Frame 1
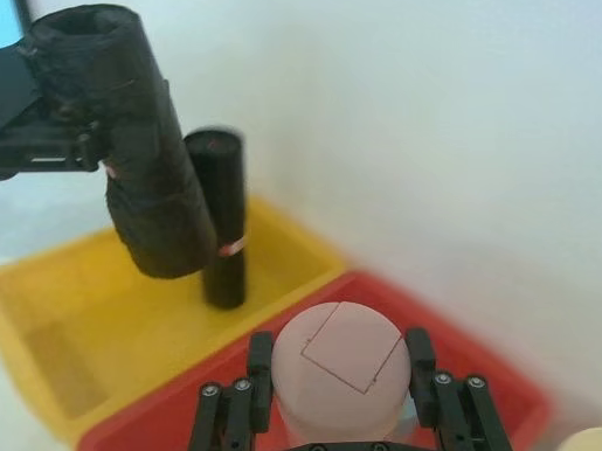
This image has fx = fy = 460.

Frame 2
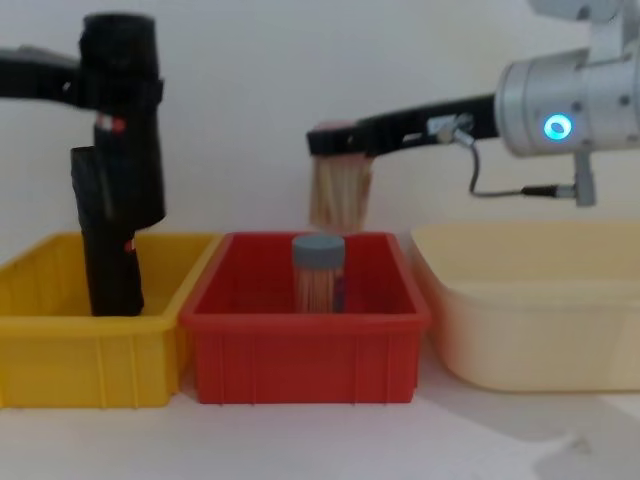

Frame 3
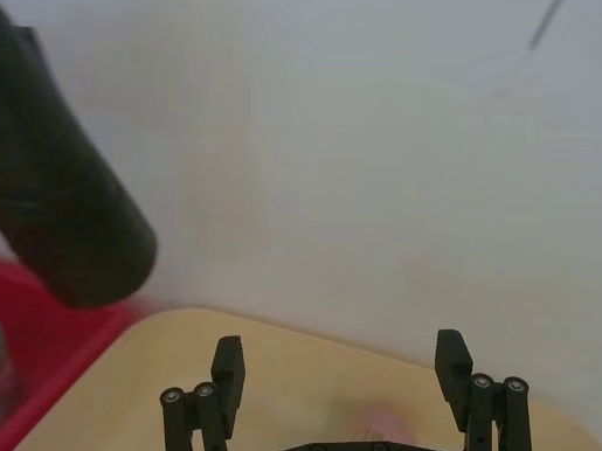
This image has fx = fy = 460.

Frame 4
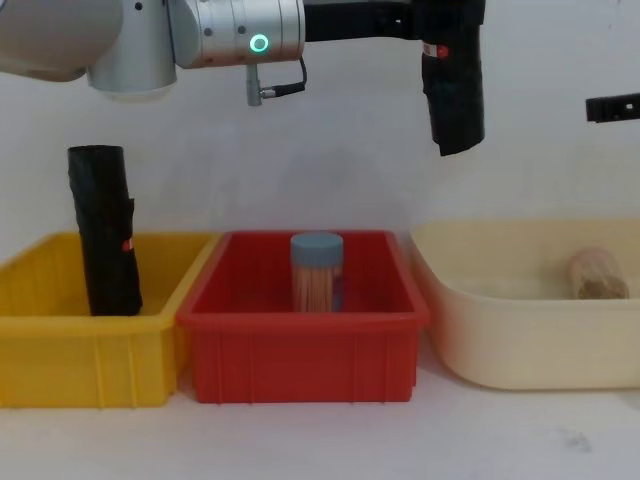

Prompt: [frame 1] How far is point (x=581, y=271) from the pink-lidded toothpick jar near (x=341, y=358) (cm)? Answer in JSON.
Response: {"estimate_cm": 18.8}

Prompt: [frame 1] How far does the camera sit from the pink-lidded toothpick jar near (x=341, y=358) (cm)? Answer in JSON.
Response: {"estimate_cm": 14.7}

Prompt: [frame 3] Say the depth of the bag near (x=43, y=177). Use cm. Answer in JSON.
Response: {"estimate_cm": 17.7}

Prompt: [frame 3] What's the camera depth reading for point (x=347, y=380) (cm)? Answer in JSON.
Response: {"estimate_cm": 32.3}

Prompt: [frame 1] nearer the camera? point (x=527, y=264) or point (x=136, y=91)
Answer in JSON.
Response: {"estimate": "point (x=136, y=91)"}

